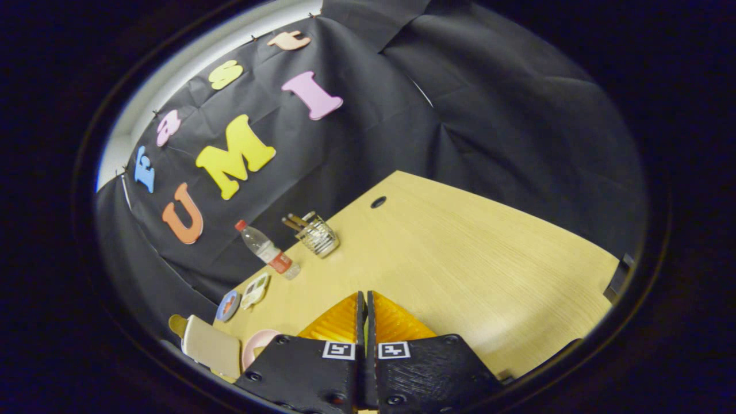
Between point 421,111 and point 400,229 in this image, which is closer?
point 400,229

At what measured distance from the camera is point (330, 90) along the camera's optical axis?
656 mm

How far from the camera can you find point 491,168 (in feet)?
2.277

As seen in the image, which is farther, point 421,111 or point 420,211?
point 421,111

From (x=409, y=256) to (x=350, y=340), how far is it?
25.4cm

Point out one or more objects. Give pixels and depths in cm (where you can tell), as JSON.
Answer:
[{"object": "pink round plate", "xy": [256, 344]}, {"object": "pale wooden tabletop", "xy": [472, 259], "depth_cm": 23.5}]

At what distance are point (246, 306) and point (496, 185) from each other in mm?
1174

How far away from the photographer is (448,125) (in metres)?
0.735

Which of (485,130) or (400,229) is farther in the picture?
(485,130)

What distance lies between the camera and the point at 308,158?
2.416ft

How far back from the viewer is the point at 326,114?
0.694 meters

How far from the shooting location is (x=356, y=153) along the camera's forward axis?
0.792 meters

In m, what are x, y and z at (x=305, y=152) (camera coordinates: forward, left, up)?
(0.724, 0.294, 0.284)

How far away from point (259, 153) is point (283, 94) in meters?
0.343

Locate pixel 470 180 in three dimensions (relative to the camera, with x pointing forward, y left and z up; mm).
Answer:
(876, -511, 179)

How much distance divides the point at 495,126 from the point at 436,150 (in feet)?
1.190

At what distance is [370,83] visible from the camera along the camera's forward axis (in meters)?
0.669

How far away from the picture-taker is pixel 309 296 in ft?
1.172
